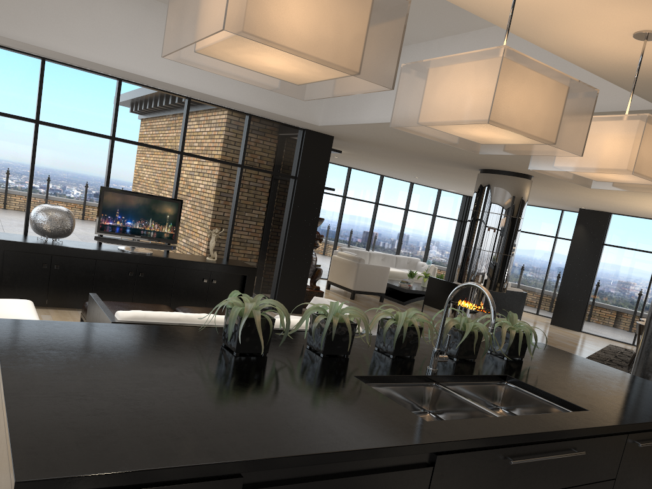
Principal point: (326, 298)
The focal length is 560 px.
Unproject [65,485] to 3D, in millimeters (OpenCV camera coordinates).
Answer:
(-503, 362, 1088)

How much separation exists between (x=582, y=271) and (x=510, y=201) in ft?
16.9

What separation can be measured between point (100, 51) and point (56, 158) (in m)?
1.39

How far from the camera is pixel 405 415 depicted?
1.80 meters

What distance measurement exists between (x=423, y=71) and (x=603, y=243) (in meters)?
11.8

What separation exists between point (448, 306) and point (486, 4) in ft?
4.82

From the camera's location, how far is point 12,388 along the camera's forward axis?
1.44 m

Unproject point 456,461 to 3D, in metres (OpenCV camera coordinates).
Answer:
(0.39, 0.49, 1.68)

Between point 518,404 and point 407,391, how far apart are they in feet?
1.99

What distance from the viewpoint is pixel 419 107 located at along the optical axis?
2.19m

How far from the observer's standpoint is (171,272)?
6.93 m

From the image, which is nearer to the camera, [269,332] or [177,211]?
[269,332]

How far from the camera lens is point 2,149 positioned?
6325mm

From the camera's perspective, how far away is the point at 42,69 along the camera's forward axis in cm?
630

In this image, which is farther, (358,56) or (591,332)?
(591,332)

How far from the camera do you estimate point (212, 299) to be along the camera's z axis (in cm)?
730

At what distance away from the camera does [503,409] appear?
103 inches

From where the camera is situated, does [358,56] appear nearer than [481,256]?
Yes

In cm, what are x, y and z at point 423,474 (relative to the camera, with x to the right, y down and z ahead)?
(28, 51, 162)

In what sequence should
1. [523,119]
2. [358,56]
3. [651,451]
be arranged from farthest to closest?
1. [651,451]
2. [523,119]
3. [358,56]

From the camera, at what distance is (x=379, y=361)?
2408 mm

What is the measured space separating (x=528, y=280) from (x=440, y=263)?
2.36m

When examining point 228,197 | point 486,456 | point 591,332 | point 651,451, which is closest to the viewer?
point 486,456
